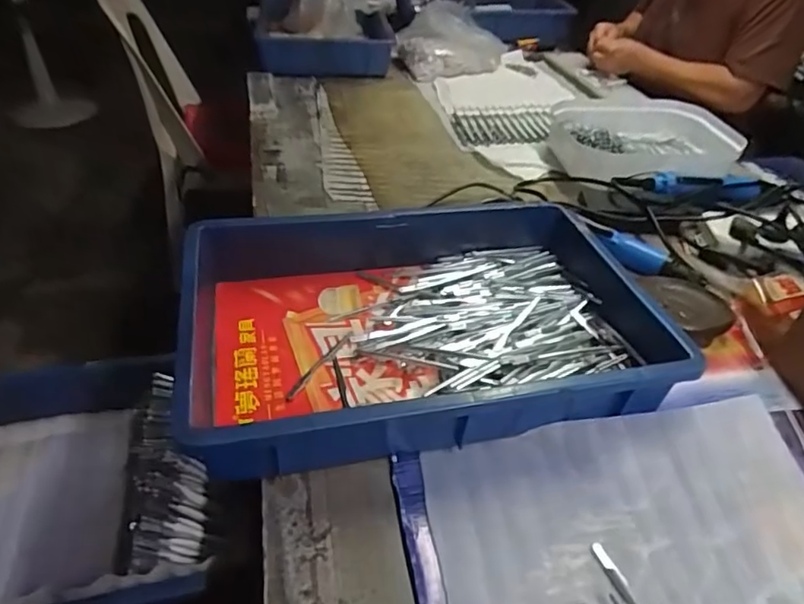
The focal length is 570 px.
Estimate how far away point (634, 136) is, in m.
0.881
